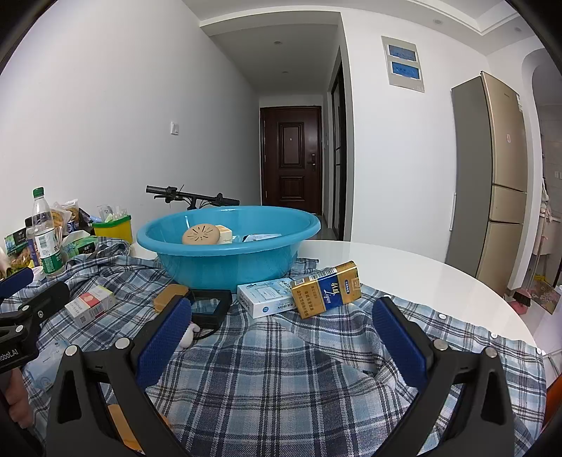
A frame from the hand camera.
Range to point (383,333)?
8.6 cm

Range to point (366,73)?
119.2 cm

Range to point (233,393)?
15.6 cm

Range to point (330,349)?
21.3 cm

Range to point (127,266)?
35.9 cm

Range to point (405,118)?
125.6 cm

